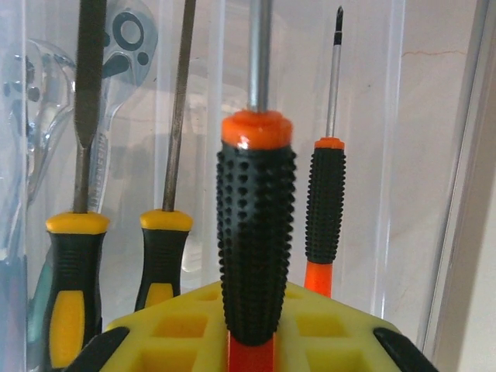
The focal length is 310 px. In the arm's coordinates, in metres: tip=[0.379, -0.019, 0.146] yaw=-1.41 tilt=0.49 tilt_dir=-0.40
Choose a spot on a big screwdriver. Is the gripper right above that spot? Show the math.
Big screwdriver: at (256, 233)
Where the gripper would land: (200, 223)
Gap right in the image ≈ -0.011 m (as if seen from straight overhead; perspective puts the point's pixel right of the landing spot)
Gap up in the image ≈ 0.028 m (as if seen from straight overhead; perspective puts the point's pixel below the landing spot)
Image right, in the arm's axes = (cos(yaw), sin(yaw)) = (cos(-1.41), sin(-1.41)) = (0.160, -0.987)
Image up, in the arm's axes = (-sin(yaw), cos(yaw)) = (0.987, 0.160)
Move = gap right × image right + gap up × image up = -0.011 × (0.160, -0.987) + 0.028 × (0.987, 0.160) = (0.026, 0.015) m
Target = tip + move = (0.379, -0.019) + (0.026, 0.015) = (0.405, -0.004) m
Length of the move = √(0.026² + 0.015²) = 0.030 m
Lined up (within 0.02 m)? 0.030 ≥ 0.02, so no
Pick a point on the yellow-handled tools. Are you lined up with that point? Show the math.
Yellow-handled tools: at (74, 286)
Where the gripper would land: (200, 223)
Gap right in the image ≈ -0.052 m
Gap up in the image ≈ 0.003 m
Image right, in the arm's axes = (cos(yaw), sin(yaw)) = (cos(-1.41), sin(-1.41)) = (0.160, -0.987)
Image up, in the arm's axes = (-sin(yaw), cos(yaw)) = (0.987, 0.160)
Move = gap right × image right + gap up × image up = -0.052 × (0.160, -0.987) + 0.003 × (0.987, 0.160) = (-0.005, 0.052) m
Target = tip + move = (0.379, -0.019) + (-0.005, 0.052) = (0.374, 0.033) m
Length of the move = √((-0.005)² + 0.052²) = 0.052 m
Lined up (within 0.02 m)? 0.052 ≥ 0.02, so no
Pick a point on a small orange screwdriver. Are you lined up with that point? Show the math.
Small orange screwdriver: at (325, 209)
Where the gripper would land: (200, 223)
Gap right in the image ≈ 0.031 m
Gap up in the image ≈ 0.024 m
Image right, in the arm's axes = (cos(yaw), sin(yaw)) = (cos(-1.41), sin(-1.41)) = (0.160, -0.987)
Image up, in the arm's axes = (-sin(yaw), cos(yaw)) = (0.987, 0.160)
Move = gap right × image right + gap up × image up = 0.031 × (0.160, -0.987) + 0.024 × (0.987, 0.160) = (0.029, -0.027) m
Target = tip + move = (0.379, -0.019) + (0.029, -0.027) = (0.408, -0.046) m
Length of the move = √(0.029² + (-0.027)²) = 0.040 m
Lined up (within 0.02 m)? 0.040 ≥ 0.02, so no
